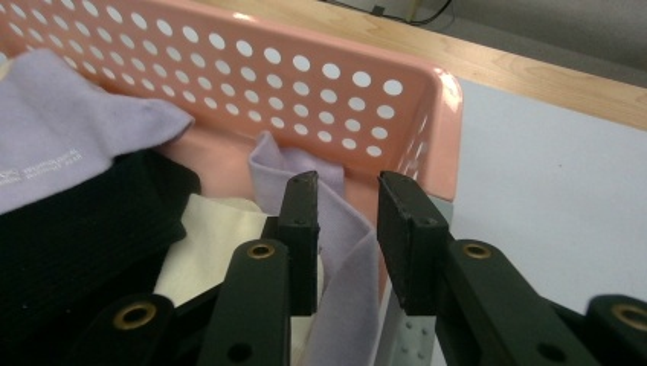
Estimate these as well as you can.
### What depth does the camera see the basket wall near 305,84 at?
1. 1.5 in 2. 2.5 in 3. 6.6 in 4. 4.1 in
3.

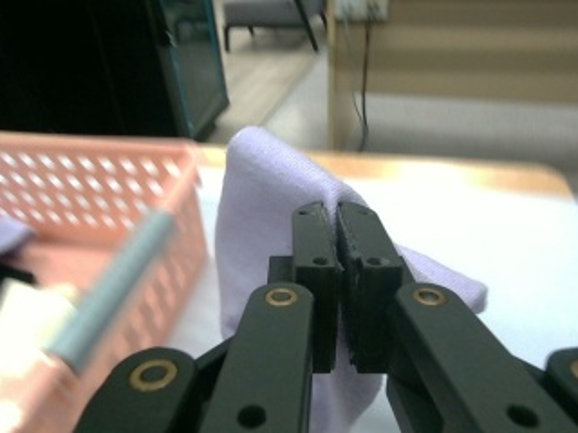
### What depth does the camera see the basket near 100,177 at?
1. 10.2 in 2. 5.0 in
1.

